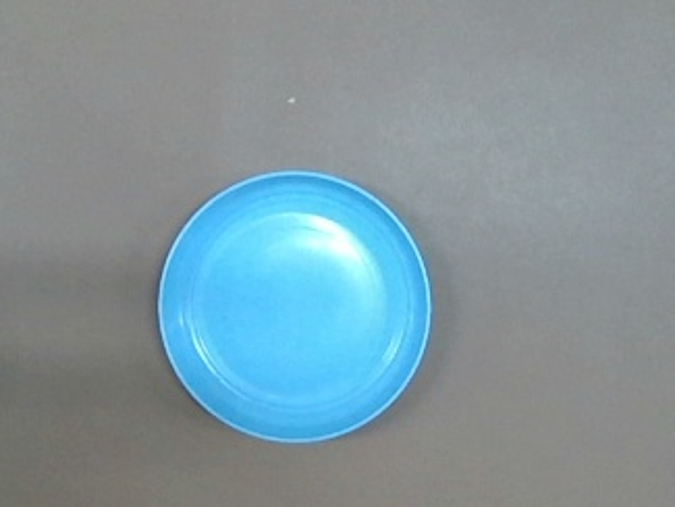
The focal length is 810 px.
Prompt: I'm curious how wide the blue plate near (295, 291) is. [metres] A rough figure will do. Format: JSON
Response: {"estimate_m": 0.20}

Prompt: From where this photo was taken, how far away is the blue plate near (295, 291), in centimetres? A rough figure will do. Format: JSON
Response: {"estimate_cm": 60}

